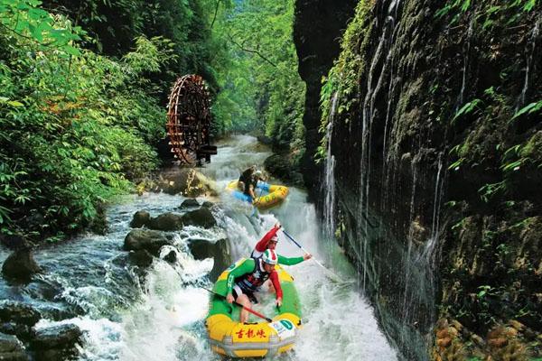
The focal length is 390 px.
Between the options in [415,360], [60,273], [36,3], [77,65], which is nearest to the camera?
[36,3]

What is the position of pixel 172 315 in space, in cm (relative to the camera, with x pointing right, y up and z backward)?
(-161, -220, -643)

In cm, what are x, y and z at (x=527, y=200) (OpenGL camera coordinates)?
(200, -16, -307)

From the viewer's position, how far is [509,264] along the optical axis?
122 inches

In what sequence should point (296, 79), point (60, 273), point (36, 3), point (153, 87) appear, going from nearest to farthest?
point (36, 3), point (60, 273), point (153, 87), point (296, 79)

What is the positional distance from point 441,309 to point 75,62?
705 centimetres

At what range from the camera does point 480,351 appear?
3.26m

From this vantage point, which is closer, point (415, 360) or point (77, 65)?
point (415, 360)

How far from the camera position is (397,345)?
5297 millimetres

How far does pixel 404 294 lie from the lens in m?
5.01

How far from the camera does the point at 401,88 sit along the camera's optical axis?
16.5 feet

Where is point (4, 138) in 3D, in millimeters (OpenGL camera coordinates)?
(-4184, 658, -6191)

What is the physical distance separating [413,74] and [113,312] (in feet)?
16.9

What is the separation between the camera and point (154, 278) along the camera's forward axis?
686cm

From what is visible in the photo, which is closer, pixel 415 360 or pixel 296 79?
pixel 415 360

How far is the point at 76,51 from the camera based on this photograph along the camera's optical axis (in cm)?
293

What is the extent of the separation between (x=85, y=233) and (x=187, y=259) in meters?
2.12

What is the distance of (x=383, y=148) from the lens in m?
5.63

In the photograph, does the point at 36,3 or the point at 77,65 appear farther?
the point at 77,65

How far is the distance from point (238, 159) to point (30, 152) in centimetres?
1218

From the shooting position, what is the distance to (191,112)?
1197 centimetres

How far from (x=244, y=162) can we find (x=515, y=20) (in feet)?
47.9

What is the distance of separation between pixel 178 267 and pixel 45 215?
8.31 feet
